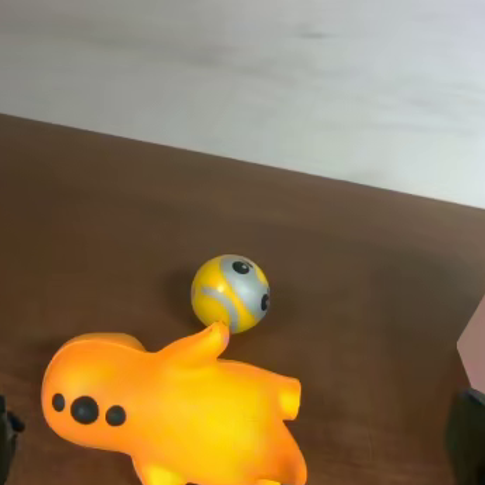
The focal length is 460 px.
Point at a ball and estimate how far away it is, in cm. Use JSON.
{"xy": [229, 286], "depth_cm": 30.7}
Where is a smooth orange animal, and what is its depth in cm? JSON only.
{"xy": [173, 406], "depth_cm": 21.4}
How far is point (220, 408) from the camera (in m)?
0.218
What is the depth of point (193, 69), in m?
0.567
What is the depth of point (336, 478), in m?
0.258
